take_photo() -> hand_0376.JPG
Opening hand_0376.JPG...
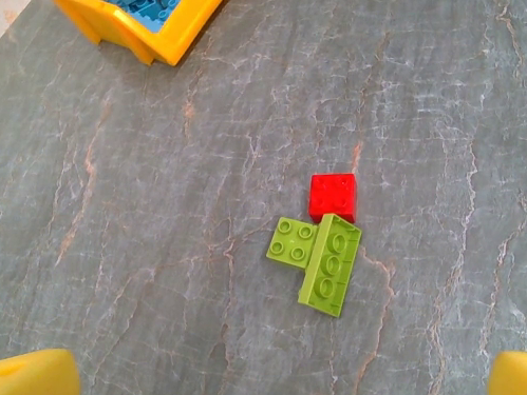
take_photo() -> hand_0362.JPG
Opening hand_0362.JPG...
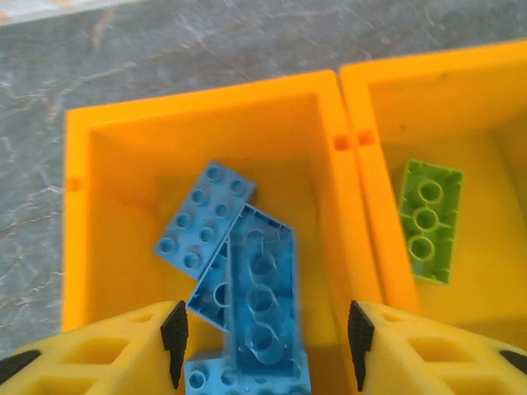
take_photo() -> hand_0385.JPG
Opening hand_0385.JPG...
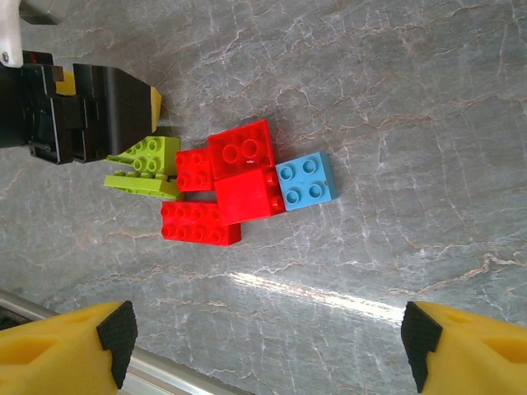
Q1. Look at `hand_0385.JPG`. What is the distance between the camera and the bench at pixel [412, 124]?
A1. 195 mm

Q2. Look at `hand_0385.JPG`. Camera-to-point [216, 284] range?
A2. 267 mm

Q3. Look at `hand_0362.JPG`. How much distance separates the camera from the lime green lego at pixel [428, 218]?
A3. 175 mm

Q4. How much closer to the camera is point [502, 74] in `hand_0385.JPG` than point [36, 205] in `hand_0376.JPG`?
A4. 242 mm

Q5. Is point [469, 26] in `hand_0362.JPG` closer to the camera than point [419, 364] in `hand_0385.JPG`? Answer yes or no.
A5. no

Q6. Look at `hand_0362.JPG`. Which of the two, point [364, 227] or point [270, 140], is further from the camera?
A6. point [270, 140]

